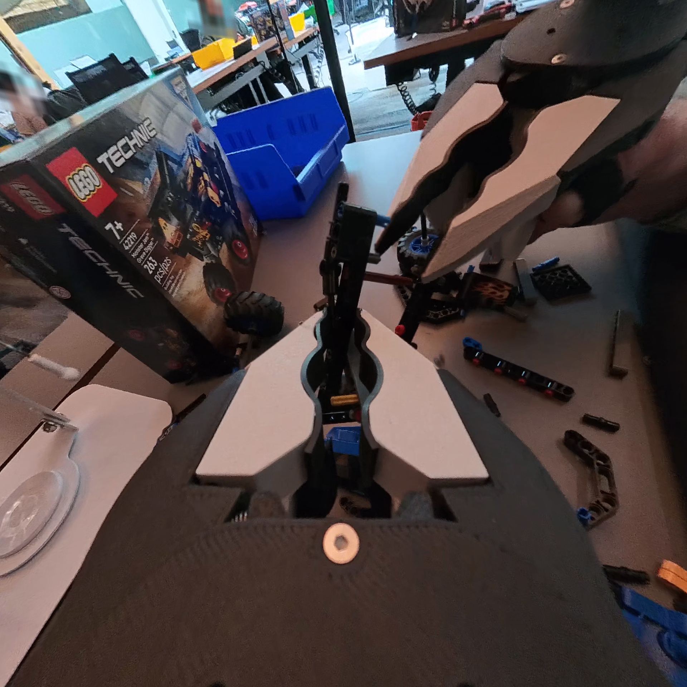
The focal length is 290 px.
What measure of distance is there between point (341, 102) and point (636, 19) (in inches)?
56.74

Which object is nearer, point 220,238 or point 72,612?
point 72,612

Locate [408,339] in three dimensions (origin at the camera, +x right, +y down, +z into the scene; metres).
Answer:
(0.035, -0.002, 0.155)

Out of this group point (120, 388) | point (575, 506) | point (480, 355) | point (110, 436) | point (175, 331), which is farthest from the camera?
point (120, 388)

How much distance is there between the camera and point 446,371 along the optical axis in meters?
0.09

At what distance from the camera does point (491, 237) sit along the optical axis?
0.414 ft

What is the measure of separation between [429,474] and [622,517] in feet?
0.52

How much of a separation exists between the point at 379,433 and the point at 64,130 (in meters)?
0.25

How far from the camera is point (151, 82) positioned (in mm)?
253

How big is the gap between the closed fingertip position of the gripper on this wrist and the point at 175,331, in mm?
167

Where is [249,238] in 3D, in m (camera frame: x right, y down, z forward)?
(-0.125, -0.140, 0.384)

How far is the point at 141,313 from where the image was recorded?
0.22 metres

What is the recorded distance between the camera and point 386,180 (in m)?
0.43

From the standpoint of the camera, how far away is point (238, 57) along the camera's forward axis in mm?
2019

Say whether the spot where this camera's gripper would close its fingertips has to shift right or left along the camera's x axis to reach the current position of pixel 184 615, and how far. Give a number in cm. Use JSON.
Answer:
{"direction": "left", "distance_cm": 2.3}

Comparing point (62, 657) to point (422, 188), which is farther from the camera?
point (422, 188)

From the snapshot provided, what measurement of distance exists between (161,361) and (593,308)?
363 millimetres

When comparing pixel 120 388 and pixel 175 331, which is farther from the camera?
pixel 120 388

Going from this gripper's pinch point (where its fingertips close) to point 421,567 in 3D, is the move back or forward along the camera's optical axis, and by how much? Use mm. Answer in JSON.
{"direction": "back", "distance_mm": 105}

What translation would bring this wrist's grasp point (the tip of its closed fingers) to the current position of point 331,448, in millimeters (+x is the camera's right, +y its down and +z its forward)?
(-8, 87, 45)

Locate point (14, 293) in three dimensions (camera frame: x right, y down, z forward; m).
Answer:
(-3.042, -0.458, 2.665)

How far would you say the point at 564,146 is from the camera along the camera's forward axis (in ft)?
0.39

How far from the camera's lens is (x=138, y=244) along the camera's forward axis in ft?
0.66

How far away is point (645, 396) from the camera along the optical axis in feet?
0.57

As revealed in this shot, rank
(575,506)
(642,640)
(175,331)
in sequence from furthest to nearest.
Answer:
(175,331)
(575,506)
(642,640)

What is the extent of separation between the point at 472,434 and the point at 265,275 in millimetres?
341

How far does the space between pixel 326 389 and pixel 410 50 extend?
161.3cm
